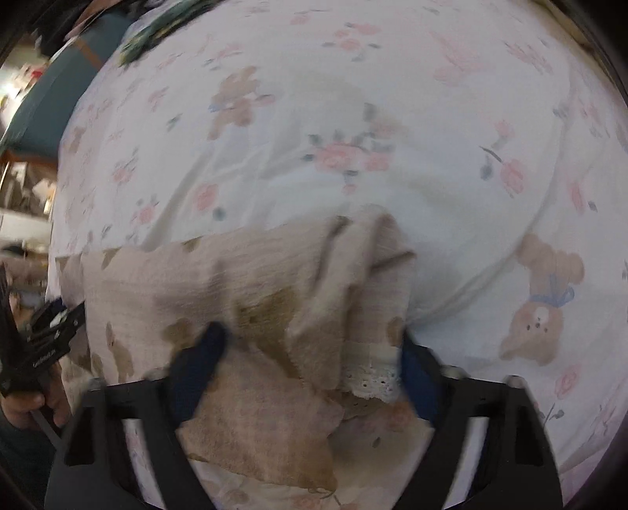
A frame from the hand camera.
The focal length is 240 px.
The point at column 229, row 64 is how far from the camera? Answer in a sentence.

The point at column 229, row 64 is at a depth of 18.7 centimetres.

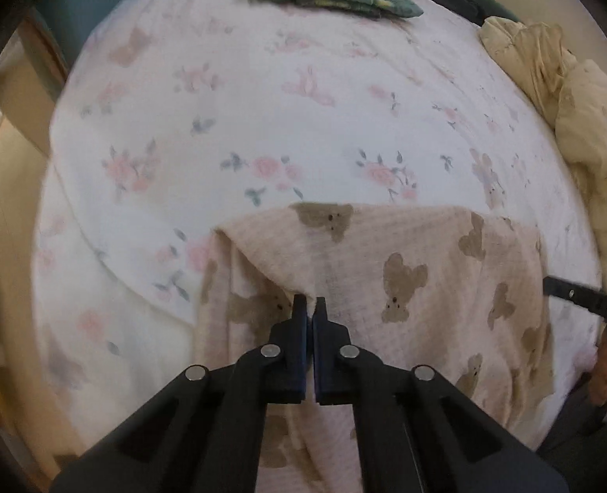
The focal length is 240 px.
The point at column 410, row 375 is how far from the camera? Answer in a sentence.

The point at column 410, row 375 is at a depth of 6.5 centimetres.

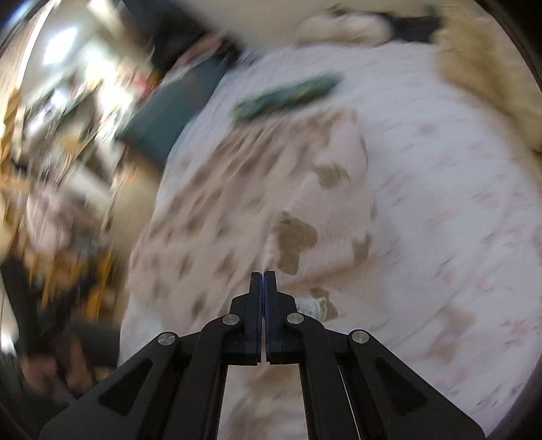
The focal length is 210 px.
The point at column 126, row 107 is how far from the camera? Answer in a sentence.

The point at column 126, row 107 is at a depth of 204.5 centimetres.

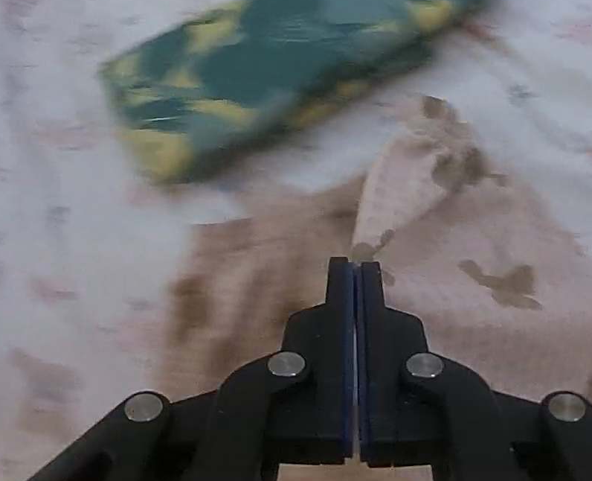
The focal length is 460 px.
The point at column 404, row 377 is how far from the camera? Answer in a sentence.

The point at column 404, row 377 is at a depth of 7.9 centimetres.

